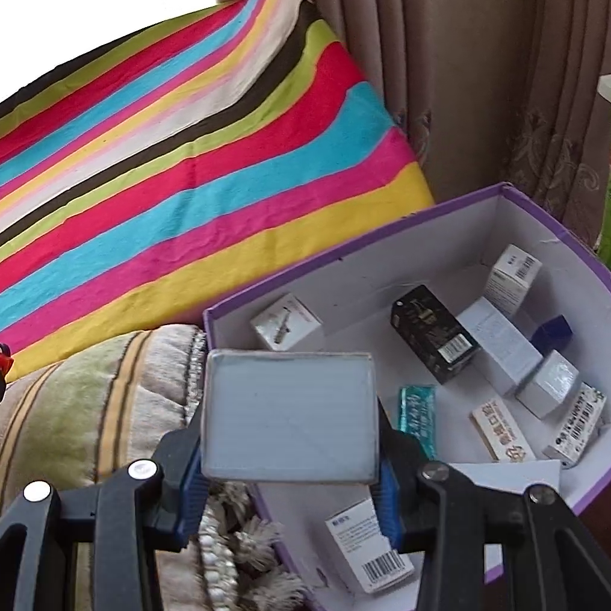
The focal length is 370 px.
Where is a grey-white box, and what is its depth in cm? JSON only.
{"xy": [288, 416], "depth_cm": 8.5}
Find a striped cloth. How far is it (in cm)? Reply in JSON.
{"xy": [141, 182], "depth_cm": 40.3}
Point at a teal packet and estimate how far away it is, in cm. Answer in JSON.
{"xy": [416, 416], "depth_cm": 27.7}
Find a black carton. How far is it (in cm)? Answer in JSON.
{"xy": [433, 332], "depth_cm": 30.3}
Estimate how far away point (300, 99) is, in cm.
39.5
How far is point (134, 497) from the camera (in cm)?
6.4
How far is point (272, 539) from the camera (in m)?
0.168
